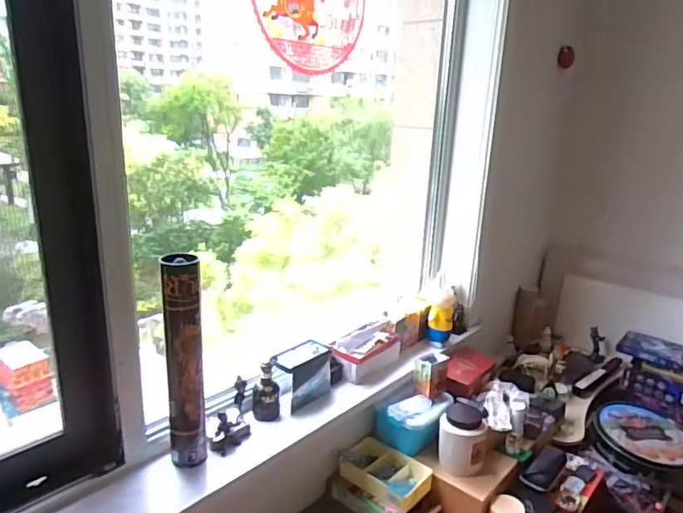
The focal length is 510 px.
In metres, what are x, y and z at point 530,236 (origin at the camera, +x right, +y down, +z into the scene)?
(0.737, -0.079, 1.992)

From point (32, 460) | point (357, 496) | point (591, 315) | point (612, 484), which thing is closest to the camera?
point (32, 460)

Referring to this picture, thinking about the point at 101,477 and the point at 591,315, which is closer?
the point at 101,477

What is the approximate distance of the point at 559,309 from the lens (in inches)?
78.35

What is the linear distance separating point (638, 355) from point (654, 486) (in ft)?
1.602

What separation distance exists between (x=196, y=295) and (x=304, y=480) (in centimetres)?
54.6

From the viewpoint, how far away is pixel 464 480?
1.171m

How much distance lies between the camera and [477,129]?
148.7cm

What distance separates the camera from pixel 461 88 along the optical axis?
147.1 centimetres

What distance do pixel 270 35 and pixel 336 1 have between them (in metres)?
0.201

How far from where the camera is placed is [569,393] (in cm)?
159.7

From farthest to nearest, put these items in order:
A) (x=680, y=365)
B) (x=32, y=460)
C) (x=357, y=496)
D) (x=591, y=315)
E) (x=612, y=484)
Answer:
(x=591, y=315) → (x=680, y=365) → (x=612, y=484) → (x=357, y=496) → (x=32, y=460)

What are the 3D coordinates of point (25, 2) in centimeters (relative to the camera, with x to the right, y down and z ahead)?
(-45.4, -36.4, 73.9)

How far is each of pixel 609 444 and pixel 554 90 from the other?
1.261 metres

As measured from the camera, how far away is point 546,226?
6.712 feet

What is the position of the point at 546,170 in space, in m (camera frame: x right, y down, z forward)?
(0.808, -0.339, 2.009)

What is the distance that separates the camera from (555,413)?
1.435m

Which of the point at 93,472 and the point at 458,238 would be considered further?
the point at 458,238

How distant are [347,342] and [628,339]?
105.6 centimetres

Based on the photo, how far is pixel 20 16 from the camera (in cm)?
73.7

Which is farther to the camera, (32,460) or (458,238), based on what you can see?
(458,238)

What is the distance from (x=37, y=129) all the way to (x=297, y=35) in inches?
20.32

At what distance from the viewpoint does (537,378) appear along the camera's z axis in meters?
1.684
